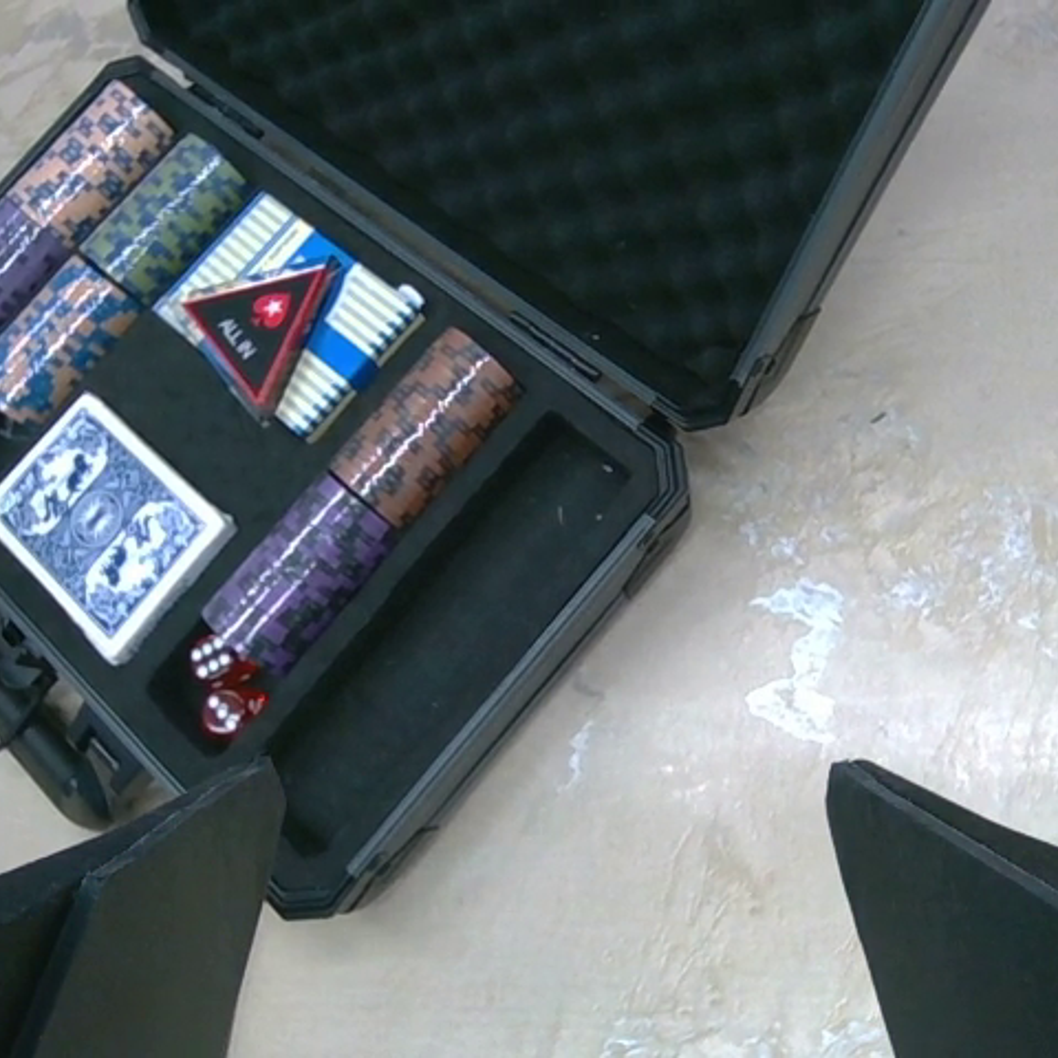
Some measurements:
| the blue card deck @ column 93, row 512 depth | 363 millimetres |
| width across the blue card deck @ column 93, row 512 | 64 millimetres |
